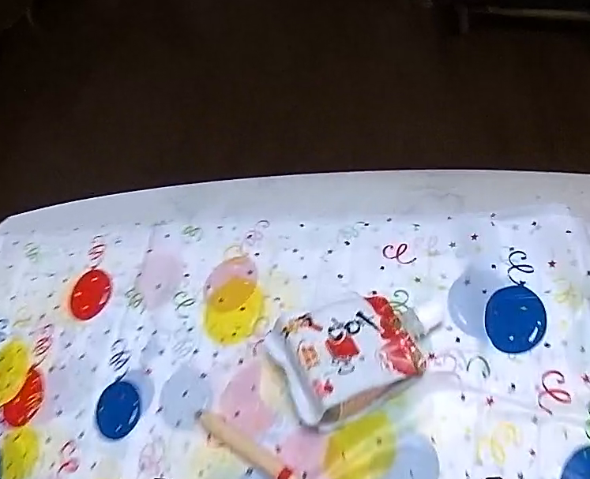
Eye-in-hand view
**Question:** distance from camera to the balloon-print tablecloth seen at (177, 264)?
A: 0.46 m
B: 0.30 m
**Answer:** A

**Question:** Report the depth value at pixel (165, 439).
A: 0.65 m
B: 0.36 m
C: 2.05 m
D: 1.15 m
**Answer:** B

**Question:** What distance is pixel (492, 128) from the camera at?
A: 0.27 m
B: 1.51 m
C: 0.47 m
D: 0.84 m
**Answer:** B

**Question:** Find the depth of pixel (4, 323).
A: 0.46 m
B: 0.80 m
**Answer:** A

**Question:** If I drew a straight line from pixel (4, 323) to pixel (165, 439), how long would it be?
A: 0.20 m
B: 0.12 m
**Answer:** A

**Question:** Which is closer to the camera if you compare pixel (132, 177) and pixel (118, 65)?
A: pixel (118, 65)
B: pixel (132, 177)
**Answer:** B

